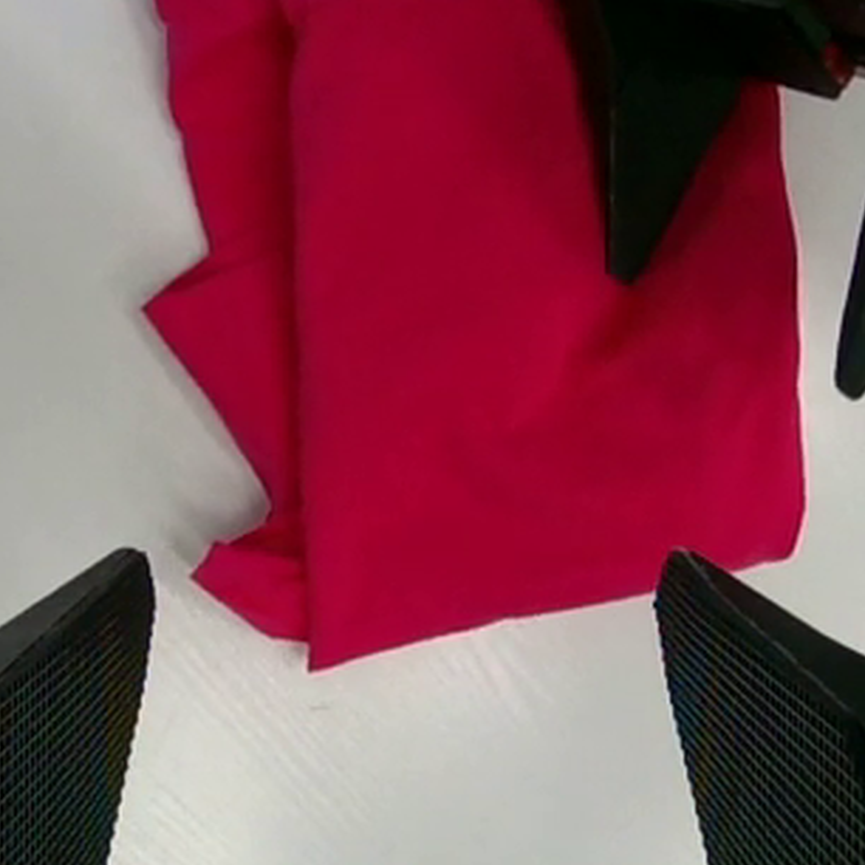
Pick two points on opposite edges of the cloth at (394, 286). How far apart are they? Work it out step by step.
True size: about 21.2 cm
Opposite edges: (159, 294), (794, 273)
Size in pixels = sqrt((794 - 159)^2 + (294 - 273)^2) = 635 px
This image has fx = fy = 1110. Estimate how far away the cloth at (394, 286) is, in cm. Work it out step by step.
Distance = focal length * true size / size in pixels = 1110 * 21.2 / 635 = 37.1 cm
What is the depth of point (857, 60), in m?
0.31
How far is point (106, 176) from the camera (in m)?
0.36
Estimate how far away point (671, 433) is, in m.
0.38
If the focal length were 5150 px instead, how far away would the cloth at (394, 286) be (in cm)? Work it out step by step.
Distance = focal length * true size / size in pixels = 5150 * 21.2 / 635 = 171.9 cm
